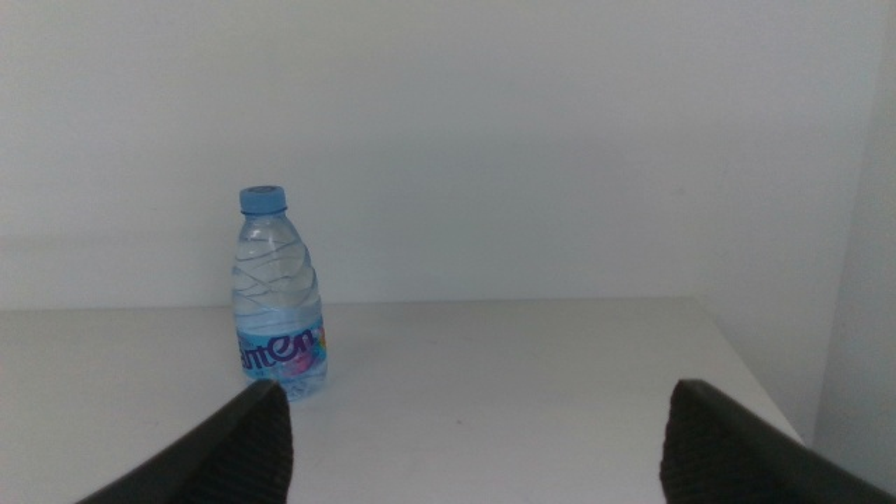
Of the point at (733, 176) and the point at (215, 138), the point at (733, 176) is lower.
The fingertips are 0.194m off the work surface.
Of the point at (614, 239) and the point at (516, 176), the point at (614, 239) is lower.
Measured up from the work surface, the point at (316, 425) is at 0.000m.
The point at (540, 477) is 0.000m above the work surface.
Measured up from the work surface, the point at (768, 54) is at 0.240m.
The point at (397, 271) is 0.034m above the work surface.
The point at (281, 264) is 0.108m above the work surface.
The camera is 0.262m above the work surface.
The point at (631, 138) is 0.167m above the work surface.
